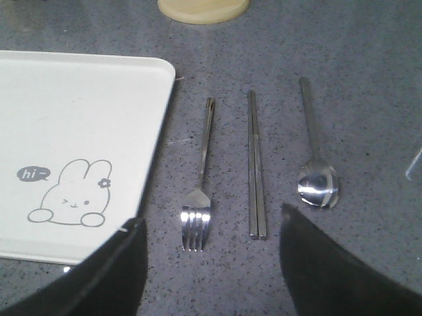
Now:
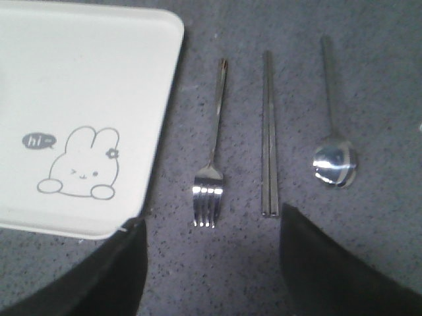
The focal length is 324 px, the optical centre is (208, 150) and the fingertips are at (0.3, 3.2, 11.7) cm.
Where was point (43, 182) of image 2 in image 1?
[34, 212]
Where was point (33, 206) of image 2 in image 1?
[22, 235]
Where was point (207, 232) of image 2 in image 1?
[195, 255]
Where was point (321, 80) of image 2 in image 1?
[301, 114]
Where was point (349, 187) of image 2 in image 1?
[333, 209]
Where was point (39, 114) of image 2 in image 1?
[35, 150]
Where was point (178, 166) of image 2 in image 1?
[167, 193]
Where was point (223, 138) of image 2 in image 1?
[211, 166]
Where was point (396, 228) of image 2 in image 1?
[383, 245]
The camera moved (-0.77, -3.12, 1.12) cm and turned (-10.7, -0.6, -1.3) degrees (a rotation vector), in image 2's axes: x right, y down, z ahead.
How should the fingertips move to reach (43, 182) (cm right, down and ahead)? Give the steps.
In image 1: (34, 212)
Lens distortion: small
Corrected for the turn = (34, 212) rotated by (10.7, 0.6, 1.3) degrees = (41, 147)
Disparity in y = 147 − 182 = -35 px
Pixels from centre = 147 − 150 = -3 px
Depth = (focal length × move down − pixels from centre × move ahead) / disparity = (324 × (-3.12) − (-3) × 1.12) / (-35) = (-1010.88 − (-3.36)) / (-35) = -1007.52 / (-35) = 28.8 cm
Right of the camera = (x − centre x) × depth / focal length = (43 − 208) × 28.8 / 324 = -14.7 cm
Down from the camera = (y − centre y) × depth / focal length = (182 − 150) × 28.8 / 324 = 2.8 cm
Offset = (right, down, depth) − fingertips = (-14.7, 2.8, 28.8) − (0.3, 3.2, 11.7) = (-15.0, -0.4, 17.1) cm
Between the fingers? no
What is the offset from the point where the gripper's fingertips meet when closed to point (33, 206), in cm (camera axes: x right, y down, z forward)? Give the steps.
In image 1: (22, 235)
Lens distortion: small
Corrected for the turn = (22, 235) rotated by (10.7, 0.6, 1.3) degrees = (31, 168)
Disparity in y = 168 − 206 = -38 px
Pixels from centre = 168 − 150 = 18 px
Depth = (focal length × move down − pixels from centre × move ahead) / disparity = (324 × (-3.12) − 18 × 1.12) / (-38) = (-1010.88 − 20.16) / (-38) = -1031.04 / (-38) = 27.1 cm
Right of the camera ≈ -14.5 cm
Down from the camera ≈ 4.6 cm
Offset = (right, down, depth) − fingertips = (-14.5, 4.6, 27.1) − (0.3, 3.2, 11.7) = (-14.8, 1.4, 15.4) cm
Between the fingers? no
